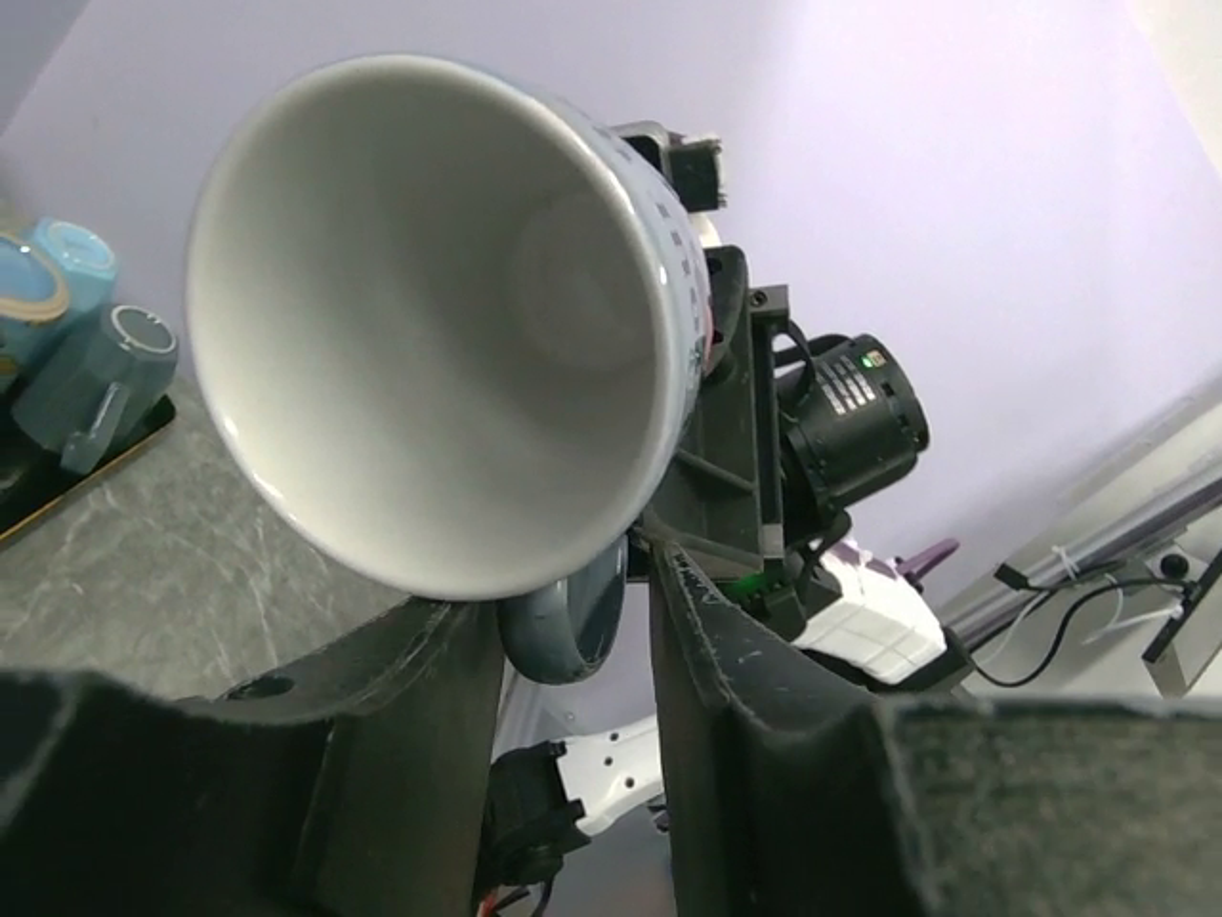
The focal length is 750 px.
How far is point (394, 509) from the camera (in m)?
0.102
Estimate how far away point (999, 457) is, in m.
0.784
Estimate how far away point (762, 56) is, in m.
0.655
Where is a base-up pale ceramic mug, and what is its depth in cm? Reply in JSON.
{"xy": [447, 285], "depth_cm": 11.6}
